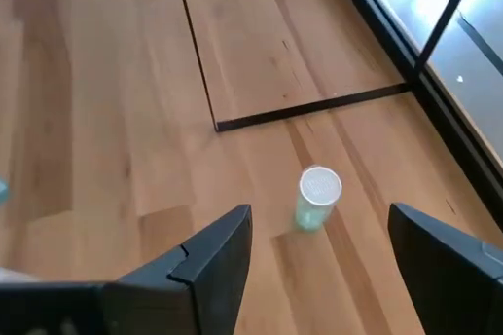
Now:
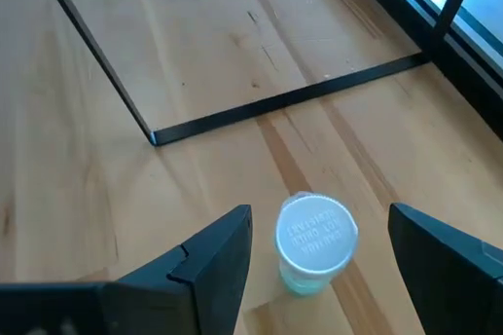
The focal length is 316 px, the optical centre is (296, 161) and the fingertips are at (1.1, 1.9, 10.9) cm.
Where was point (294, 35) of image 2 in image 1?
[314, 61]
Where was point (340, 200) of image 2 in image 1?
[336, 173]
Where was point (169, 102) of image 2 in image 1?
[227, 102]
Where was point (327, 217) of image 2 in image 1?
[328, 180]
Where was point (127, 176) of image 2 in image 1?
[200, 150]
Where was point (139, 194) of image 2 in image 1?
[207, 163]
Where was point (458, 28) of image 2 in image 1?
[430, 69]
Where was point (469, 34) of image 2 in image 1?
[437, 75]
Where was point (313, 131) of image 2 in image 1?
[323, 134]
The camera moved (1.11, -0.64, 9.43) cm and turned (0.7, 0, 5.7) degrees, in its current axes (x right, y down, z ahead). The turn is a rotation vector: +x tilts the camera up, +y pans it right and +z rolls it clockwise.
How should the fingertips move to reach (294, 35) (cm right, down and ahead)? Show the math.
In image 1: (314, 61)
Lens distortion: small
Without the rotation = (314, 61) rotated by (-0.7, 0, -5.7) degrees = (304, 64)
Disparity in y = 64 − 35 = 29 px
Pixels from centre = 64 − 161 = -97 px
Depth = (focal length × move down − pixels from centre × move ahead) / disparity = (316 × (-0.64) − (-97) × 9.43) / 29 = (-202.24 − (-914.71)) / 29 = 712.47 / 29 = 24.6 cm
Right of the camera = (x − centre x) × depth / focal length = (294 − 296) × 24.6 / 316 = -0.2 cm
Down from the camera = (y − centre y) × depth / focal length = (35 − 161) × 24.6 / 316 = -9.8 cm
From the fingertips = (right, down, depth) − fingertips = (-0.2, -9.8, 24.6) − (1.1, 1.9, 10.9) = (-1.3, -11.7, 13.7) cm
If I closed now, would that point be between the fingertips? no
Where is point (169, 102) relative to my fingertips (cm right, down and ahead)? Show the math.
In image 1: (227, 102)
Lens distortion: small
Without the rotation = (227, 102) rotated by (-0.7, 0, -5.7) degrees = (222, 113)
Disparity in x = 222 − 169 = 53 px
Pixels from centre = 222 − 296 = -74 px
Depth = (focal length × move right − pixels from centre × move ahead) / disparity = (316 × 1.11 − (-74) × 9.43) / 53 = (350.76 − (-697.82)) / 53 = 1048.58 / 53 = 19.8 cm
Right of the camera = (x − centre x) × depth / focal length = (169 − 296) × 19.8 / 316 = -8.0 cm
Down from the camera = (y − centre y) × depth / focal length = (102 − 161) × 19.8 / 316 = -3.7 cm
From the fingertips = (right, down, depth) − fingertips = (-8.0, -3.7, 19.8) − (1.1, 1.9, 10.9) = (-9.1, -5.6, 8.9) cm
If I closed now, would that point be between the fingertips? no
